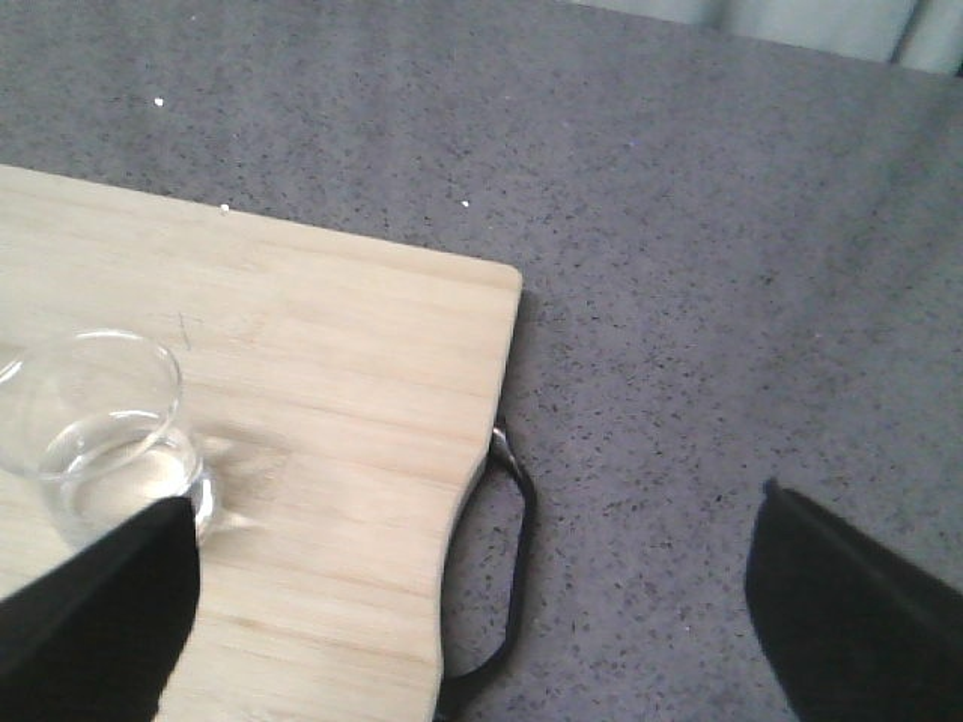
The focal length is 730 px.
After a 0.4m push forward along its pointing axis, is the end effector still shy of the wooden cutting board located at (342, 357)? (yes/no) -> No.
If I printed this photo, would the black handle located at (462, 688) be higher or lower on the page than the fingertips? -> Lower.
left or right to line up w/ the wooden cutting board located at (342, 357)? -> left
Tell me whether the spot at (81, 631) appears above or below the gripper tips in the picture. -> Below.
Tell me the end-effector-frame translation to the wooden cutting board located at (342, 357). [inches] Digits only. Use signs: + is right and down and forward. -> (-2.1, 1.3, 6.6)
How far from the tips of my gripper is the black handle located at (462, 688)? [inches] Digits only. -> 4.7
